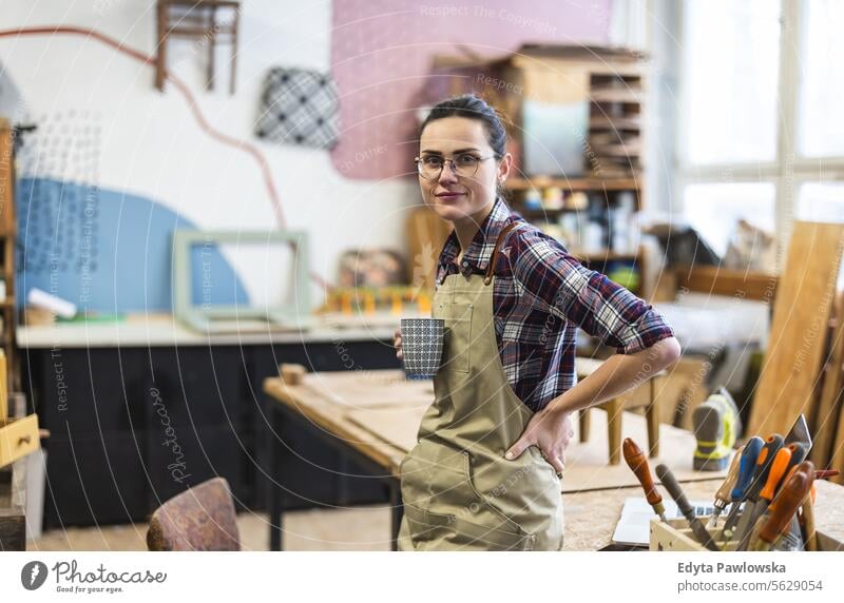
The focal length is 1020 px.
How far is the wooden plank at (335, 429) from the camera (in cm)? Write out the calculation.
Edge pixels: (266, 379), (399, 464)
Real size parallel to the image plane ≈ 35.4 cm
Apparent size = √((399 - 266)² + (464 - 379)²) = 158 px
Depth = focal length × real size / apparent size = 1020 × 35.4 / 158 = 228.5 cm
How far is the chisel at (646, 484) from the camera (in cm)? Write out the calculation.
Edge pixels: (623, 440), (665, 517)
Real size parallel to the image plane ≈ 11.6 cm
Apparent size = √((665 - 623)² + (517 - 440)²) = 88 px
Depth = focal length × real size / apparent size = 1020 × 11.6 / 88 = 134.5 cm
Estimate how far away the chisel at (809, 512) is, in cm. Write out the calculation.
Edge pixels: (812, 481), (813, 550)
Real size parallel to the image plane ≈ 9.5 cm
Apparent size = √((813 - 812)² + (550 - 481)²) = 69 px
Depth = focal length × real size / apparent size = 1020 × 9.5 / 69 = 140.4 cm
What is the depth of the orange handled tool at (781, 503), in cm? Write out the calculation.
Edge pixels: (812, 463), (758, 551)
Real size parallel to the image plane ≈ 12.0 cm
Apparent size = √((812 - 758)² + (551 - 463)²) = 103 px
Depth = focal length × real size / apparent size = 1020 × 12.0 / 103 = 118.8 cm
